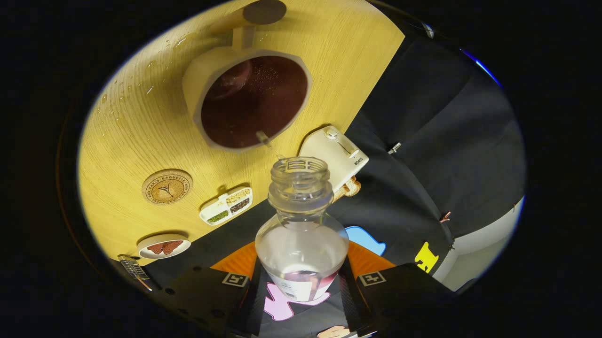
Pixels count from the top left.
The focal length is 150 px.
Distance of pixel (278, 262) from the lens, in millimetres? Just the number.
80
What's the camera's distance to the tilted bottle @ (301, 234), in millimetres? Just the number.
85
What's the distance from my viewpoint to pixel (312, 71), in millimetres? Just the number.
203
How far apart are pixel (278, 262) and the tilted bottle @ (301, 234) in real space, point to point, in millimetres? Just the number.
26
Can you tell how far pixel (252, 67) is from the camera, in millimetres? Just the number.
116
